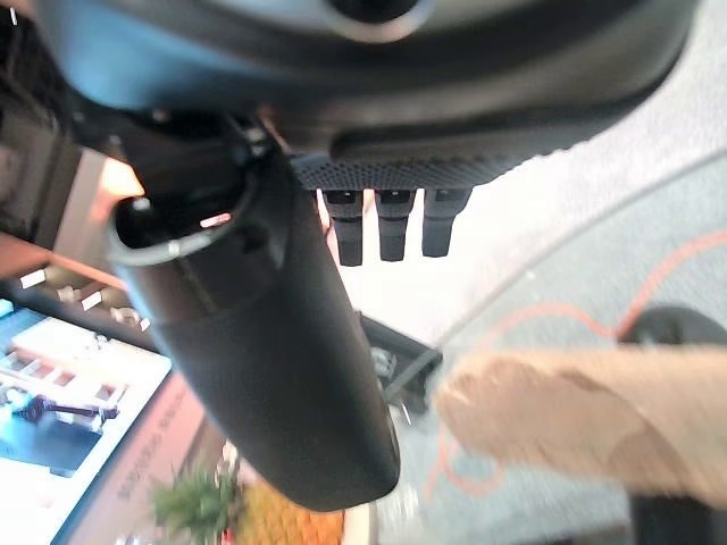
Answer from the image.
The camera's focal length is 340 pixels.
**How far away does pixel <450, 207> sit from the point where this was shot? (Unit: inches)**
around 5 inches

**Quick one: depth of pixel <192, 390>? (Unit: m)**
around 0.06 meters

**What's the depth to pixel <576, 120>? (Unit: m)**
around 0.05 meters

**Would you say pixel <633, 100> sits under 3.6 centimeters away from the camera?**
no

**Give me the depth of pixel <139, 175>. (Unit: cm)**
around 5 centimeters

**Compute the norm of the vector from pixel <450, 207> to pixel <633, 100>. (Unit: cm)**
around 8 centimeters

